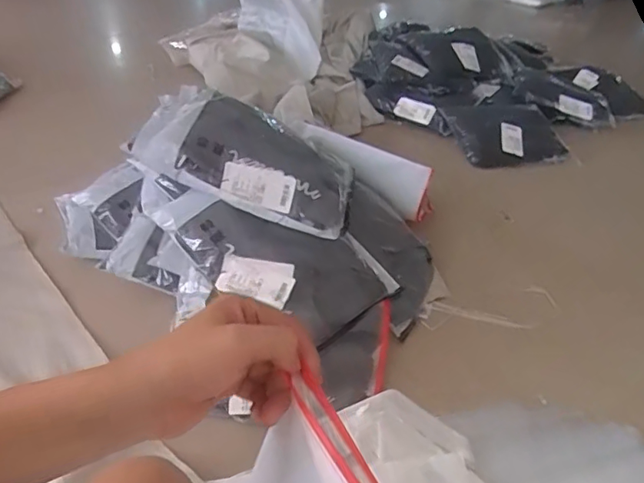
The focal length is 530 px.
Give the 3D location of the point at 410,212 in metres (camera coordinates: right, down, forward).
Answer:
(0.194, -0.063, 1.169)

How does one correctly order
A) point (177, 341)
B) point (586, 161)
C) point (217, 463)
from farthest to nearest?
point (586, 161) → point (217, 463) → point (177, 341)

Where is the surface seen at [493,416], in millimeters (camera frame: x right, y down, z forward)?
(270, 275, 840)

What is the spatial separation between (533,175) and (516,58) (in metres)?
0.856

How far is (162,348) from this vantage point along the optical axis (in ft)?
1.133

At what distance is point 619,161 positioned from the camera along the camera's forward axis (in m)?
1.665

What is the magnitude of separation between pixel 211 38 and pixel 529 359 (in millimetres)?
1630

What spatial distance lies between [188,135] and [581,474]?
0.797 metres

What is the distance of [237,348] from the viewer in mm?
347

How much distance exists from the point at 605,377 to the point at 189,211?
2.541 feet

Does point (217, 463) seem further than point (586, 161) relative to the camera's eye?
No

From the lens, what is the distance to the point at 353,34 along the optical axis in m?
2.171

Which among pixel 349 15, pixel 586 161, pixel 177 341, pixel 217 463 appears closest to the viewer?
pixel 177 341

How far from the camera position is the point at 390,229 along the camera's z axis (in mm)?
1073

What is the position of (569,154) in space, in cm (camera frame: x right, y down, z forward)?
(75.6, -26.4, 163.1)

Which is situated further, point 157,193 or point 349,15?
point 349,15

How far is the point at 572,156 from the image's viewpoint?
1.630 meters

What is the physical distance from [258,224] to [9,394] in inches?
23.84

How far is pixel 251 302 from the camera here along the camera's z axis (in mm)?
393

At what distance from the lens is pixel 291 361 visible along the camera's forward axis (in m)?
0.363

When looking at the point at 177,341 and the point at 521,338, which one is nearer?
the point at 177,341

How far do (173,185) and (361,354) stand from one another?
1.458 feet

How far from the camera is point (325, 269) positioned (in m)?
0.934
